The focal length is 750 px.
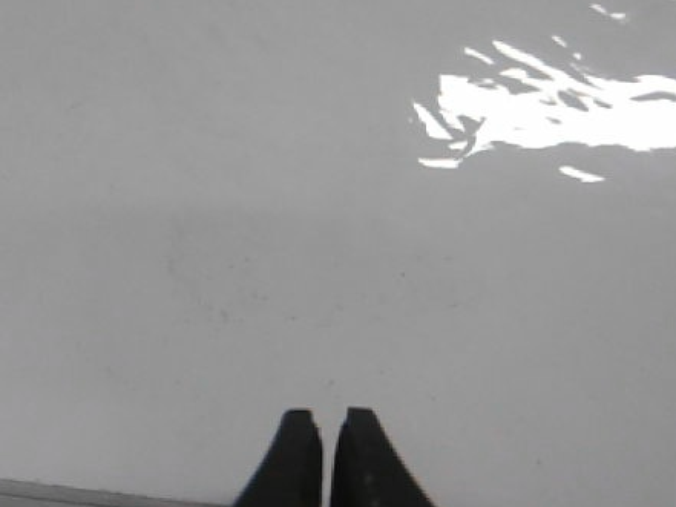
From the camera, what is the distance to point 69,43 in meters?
0.171

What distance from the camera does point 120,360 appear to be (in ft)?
0.508

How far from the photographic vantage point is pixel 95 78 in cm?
16.9

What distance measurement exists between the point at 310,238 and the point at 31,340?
0.061 m

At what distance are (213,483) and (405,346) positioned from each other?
4.7 centimetres

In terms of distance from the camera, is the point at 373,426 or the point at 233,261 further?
the point at 233,261

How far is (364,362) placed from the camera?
0.155 meters

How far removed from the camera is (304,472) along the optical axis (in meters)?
0.092

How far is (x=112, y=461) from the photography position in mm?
150

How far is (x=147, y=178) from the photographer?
0.537ft

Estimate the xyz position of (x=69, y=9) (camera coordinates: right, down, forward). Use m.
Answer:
(-0.061, -0.056, 0.173)

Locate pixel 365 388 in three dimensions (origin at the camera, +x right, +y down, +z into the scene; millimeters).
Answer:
(6, 27, 154)

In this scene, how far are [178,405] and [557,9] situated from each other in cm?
11.9

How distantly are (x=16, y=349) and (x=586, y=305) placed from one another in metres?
0.118

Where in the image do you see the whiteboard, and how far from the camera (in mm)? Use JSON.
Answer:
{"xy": [147, 219], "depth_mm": 162}

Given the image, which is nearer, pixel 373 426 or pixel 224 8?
pixel 373 426

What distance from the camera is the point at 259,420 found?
153 millimetres
